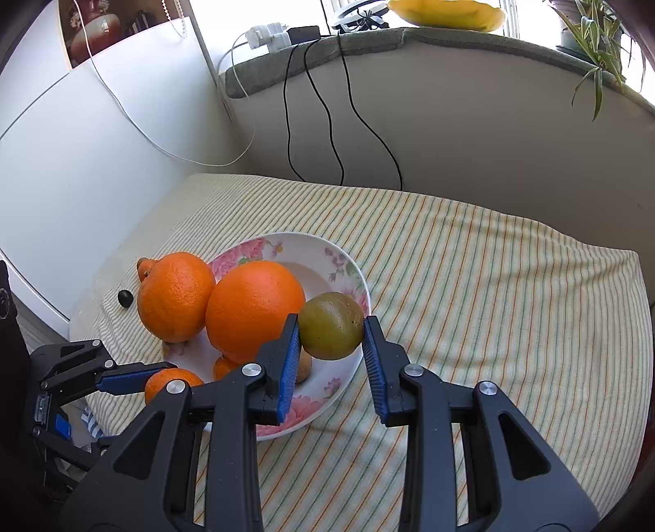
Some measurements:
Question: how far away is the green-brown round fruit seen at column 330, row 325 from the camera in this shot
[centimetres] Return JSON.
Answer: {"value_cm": 10.1}

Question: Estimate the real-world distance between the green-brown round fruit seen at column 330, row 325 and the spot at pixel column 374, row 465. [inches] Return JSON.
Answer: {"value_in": 4.2}

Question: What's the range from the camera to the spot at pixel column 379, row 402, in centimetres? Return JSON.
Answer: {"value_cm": 7.1}

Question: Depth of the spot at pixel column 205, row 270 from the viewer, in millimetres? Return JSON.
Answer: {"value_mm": 175}

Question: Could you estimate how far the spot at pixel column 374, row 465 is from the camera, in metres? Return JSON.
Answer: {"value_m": 0.116}

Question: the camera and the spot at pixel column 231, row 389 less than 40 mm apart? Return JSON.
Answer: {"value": false}

